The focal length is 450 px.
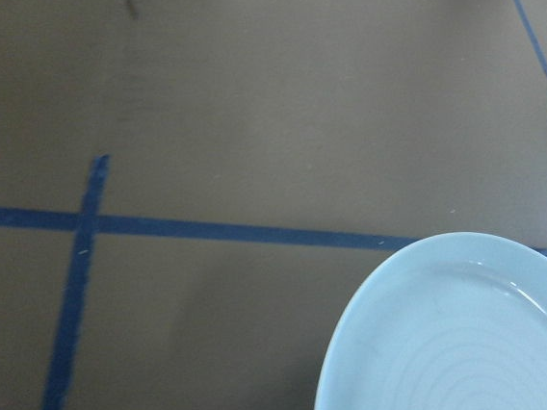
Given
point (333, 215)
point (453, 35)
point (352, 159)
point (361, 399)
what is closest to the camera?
point (361, 399)

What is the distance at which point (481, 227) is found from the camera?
317 millimetres

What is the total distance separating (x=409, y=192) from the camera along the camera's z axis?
310 millimetres

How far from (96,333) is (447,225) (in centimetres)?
22.9

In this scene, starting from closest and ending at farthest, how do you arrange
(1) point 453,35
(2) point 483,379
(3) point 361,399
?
(3) point 361,399 < (2) point 483,379 < (1) point 453,35

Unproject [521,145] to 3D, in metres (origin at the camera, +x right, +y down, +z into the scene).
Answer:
(0.211, -0.050, 0.376)

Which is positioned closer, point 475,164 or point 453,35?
point 475,164

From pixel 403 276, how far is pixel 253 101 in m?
0.16

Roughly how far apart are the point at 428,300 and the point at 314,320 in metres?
0.06

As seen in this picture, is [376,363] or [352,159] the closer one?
[376,363]

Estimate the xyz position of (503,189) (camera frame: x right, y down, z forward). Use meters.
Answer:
(0.178, -0.012, 0.343)

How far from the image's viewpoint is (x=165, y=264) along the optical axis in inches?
9.17

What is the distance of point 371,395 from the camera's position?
19.2 cm

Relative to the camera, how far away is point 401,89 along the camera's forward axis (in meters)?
0.36

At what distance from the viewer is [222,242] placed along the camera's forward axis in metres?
0.25

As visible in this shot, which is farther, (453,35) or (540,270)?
(453,35)

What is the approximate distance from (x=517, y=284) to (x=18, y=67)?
11.72 inches

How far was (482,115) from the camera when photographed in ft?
1.24

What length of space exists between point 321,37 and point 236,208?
0.17 meters

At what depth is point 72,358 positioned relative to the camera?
20.0 centimetres

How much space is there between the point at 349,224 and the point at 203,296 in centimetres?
10.3

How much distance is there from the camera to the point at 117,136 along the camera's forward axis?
25.7cm

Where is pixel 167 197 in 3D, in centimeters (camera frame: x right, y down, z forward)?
(-5.9, -0.4, 25.0)
